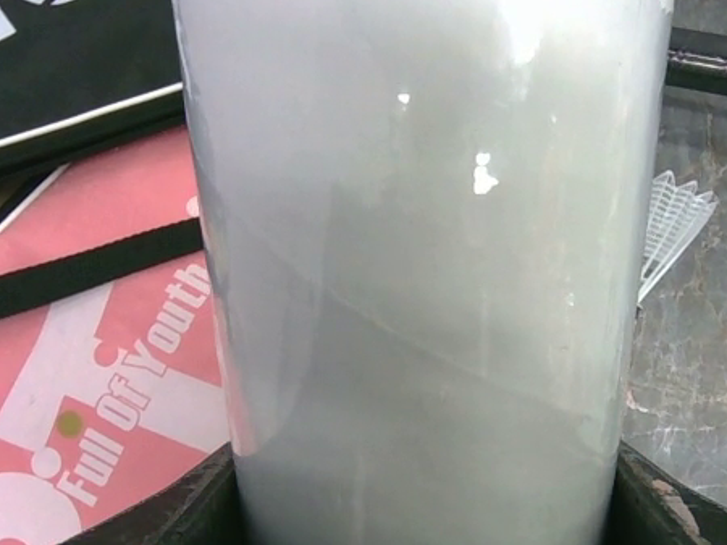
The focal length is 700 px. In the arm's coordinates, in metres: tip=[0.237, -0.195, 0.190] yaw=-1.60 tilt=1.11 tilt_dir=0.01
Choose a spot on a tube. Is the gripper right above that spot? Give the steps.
Tube: at (424, 102)
Spot straight below the gripper: (428, 447)
Offset right in the picture ≈ 0.007 m
Offset up in the picture ≈ 0.024 m
Picture right, in the arm's axes = (cos(yaw), sin(yaw)) = (cos(-1.60), sin(-1.60)) = (-0.029, -1.000)
Picture up, in the arm's axes = (-sin(yaw), cos(yaw)) = (1.000, -0.029)
Move = offset right · picture right + offset up · picture up = 0.007 · (-0.029, -1.000) + 0.024 · (1.000, -0.029) = (0.024, -0.008) m
Goal = tip + move = (0.237, -0.195) + (0.024, -0.008) = (0.261, -0.203) m
Distance to move = √(0.024² + (-0.008)²) = 0.025 m
Lined up (within 0.02 m)? 0.025 ≥ 0.02, so no
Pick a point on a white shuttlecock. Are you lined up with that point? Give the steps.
White shuttlecock: at (680, 207)
Spot straight below the gripper: (428, 447)
Offset right in the picture ≈ 0.109 m
Offset up in the picture ≈ 0.135 m
Picture right, in the arm's axes = (cos(yaw), sin(yaw)) = (cos(-1.60), sin(-1.60)) = (-0.029, -1.000)
Picture up, in the arm's axes = (-sin(yaw), cos(yaw)) = (1.000, -0.029)
Move = offset right · picture right + offset up · picture up = 0.109 · (-0.029, -1.000) + 0.135 · (1.000, -0.029) = (0.132, -0.113) m
Goal = tip + move = (0.237, -0.195) + (0.132, -0.113) = (0.369, -0.308) m
Distance to move = √(0.132² + (-0.113)²) = 0.174 m
Lined up (within 0.02 m)? 0.174 ≥ 0.02, so no
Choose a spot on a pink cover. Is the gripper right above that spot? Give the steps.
Pink cover: at (20, 429)
Spot straight below the gripper: (428, 447)
Offset right in the picture ≈ -0.188 m
Offset up in the picture ≈ 0.024 m
Picture right, in the arm's axes = (cos(yaw), sin(yaw)) = (cos(-1.60), sin(-1.60)) = (-0.029, -1.000)
Picture up, in the arm's axes = (-sin(yaw), cos(yaw)) = (1.000, -0.029)
Move = offset right · picture right + offset up · picture up = -0.188 · (-0.029, -1.000) + 0.024 · (1.000, -0.029) = (0.029, 0.187) m
Goal = tip + move = (0.237, -0.195) + (0.029, 0.187) = (0.266, -0.008) m
Distance to move = √(0.029² + 0.187²) = 0.189 m
Lined up (within 0.02 m)? 0.189 ≥ 0.02, so no
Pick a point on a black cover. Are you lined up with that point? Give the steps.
Black cover: at (76, 57)
Spot straight below the gripper: (428, 447)
Offset right in the picture ≈ -0.172 m
Offset up in the picture ≈ 0.191 m
Picture right, in the arm's axes = (cos(yaw), sin(yaw)) = (cos(-1.60), sin(-1.60)) = (-0.029, -1.000)
Picture up, in the arm's axes = (-sin(yaw), cos(yaw)) = (1.000, -0.029)
Move = offset right · picture right + offset up · picture up = -0.172 · (-0.029, -1.000) + 0.191 · (1.000, -0.029) = (0.196, 0.166) m
Goal = tip + move = (0.237, -0.195) + (0.196, 0.166) = (0.433, -0.029) m
Distance to move = √(0.196² + 0.166²) = 0.257 m
Lined up (within 0.02 m)? 0.257 ≥ 0.02, so no
